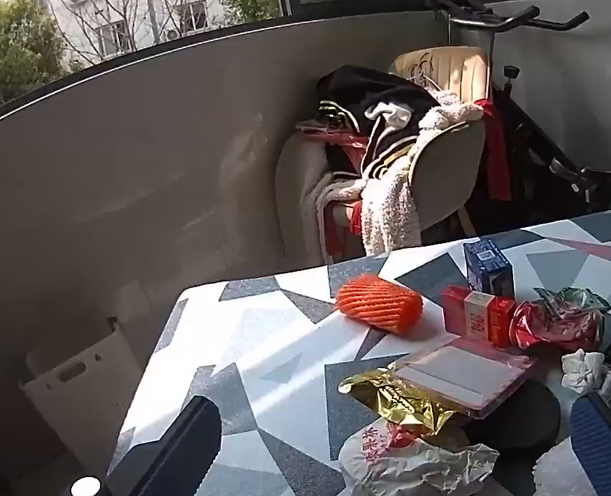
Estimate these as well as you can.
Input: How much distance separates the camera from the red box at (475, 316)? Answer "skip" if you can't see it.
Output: Roughly 45.7 cm.
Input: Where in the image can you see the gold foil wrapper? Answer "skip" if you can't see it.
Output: (402, 404)
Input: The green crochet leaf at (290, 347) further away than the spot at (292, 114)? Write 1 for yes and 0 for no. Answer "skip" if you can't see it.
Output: skip
